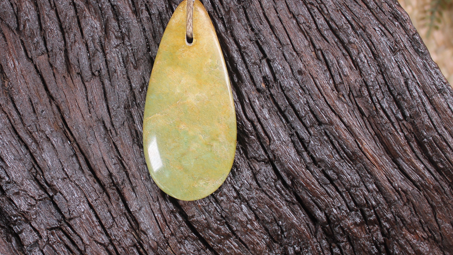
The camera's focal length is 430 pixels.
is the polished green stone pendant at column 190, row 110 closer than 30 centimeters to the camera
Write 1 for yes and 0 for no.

1

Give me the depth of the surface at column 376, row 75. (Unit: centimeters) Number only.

14.2

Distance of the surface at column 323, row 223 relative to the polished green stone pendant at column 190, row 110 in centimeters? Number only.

5.5

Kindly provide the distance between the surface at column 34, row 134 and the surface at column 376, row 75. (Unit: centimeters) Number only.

11.1

